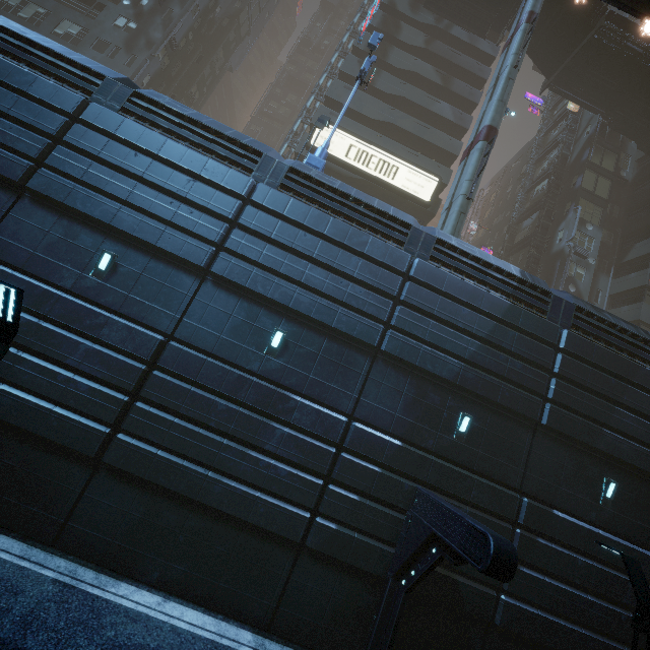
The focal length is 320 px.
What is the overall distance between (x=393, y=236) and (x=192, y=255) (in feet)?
22.8

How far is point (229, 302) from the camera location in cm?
1023

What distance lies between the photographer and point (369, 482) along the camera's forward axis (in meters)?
9.58

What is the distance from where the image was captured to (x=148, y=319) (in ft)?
32.0

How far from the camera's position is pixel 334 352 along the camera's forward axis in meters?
10.4

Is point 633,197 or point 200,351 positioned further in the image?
point 633,197

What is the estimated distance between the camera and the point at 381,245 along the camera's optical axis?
36.8 feet

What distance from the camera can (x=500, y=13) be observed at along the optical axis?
91.4 ft

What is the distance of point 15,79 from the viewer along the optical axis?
10406mm

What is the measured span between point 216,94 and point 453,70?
186 ft

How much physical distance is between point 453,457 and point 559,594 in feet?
16.1

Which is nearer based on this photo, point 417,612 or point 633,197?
point 417,612

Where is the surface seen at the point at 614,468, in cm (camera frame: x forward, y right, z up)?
(1110, 990, -491)

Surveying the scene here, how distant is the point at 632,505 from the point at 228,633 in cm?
1316

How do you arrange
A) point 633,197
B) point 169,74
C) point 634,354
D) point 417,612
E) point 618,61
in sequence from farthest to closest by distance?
point 169,74
point 633,197
point 618,61
point 634,354
point 417,612

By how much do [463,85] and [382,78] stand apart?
7495 mm

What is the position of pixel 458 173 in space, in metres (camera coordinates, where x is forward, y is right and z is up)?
(17.67, 7.26, 8.26)

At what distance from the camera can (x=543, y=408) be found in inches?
435

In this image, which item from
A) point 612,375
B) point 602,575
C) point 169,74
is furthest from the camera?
point 169,74

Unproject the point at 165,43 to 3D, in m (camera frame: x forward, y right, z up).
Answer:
(28.22, -13.89, 24.47)

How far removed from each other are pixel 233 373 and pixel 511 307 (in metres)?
9.73

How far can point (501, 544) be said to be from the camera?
20.7ft

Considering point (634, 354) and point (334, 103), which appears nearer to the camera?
point (634, 354)
